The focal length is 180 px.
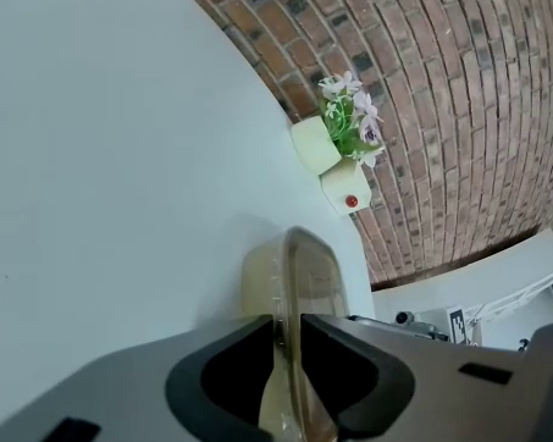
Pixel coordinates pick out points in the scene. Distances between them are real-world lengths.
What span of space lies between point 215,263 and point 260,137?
0.21 metres

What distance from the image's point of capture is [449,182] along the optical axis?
49.2 cm

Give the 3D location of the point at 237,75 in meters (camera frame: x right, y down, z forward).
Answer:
(-0.075, -0.267, 0.287)

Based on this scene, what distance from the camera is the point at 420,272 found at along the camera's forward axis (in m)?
0.90

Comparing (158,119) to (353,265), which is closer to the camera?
(158,119)

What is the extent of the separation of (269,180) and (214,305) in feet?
0.57

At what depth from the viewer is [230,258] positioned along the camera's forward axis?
0.16 meters

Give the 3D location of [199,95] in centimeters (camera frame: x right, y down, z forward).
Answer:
(-9.5, -15.1, 19.2)

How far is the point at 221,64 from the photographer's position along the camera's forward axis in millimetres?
257

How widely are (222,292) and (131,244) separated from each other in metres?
0.07

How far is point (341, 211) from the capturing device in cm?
45.3

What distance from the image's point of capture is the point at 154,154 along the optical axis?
13.2cm

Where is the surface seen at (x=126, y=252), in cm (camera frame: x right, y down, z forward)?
(-9.3, 1.9, 9.7)

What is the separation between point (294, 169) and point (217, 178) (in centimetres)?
19.5

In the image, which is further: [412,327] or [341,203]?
[341,203]

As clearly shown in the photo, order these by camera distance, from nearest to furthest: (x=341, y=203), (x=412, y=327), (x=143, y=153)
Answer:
(x=143, y=153) < (x=412, y=327) < (x=341, y=203)

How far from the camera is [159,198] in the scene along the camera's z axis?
12.5cm

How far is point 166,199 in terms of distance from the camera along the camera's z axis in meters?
0.13

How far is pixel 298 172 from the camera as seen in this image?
1.135 feet

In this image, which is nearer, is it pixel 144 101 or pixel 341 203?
pixel 144 101

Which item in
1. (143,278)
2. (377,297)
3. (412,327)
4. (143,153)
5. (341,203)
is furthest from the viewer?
(377,297)

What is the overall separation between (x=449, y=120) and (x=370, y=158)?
1.080ft

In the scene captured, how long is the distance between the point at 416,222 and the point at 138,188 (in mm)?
864
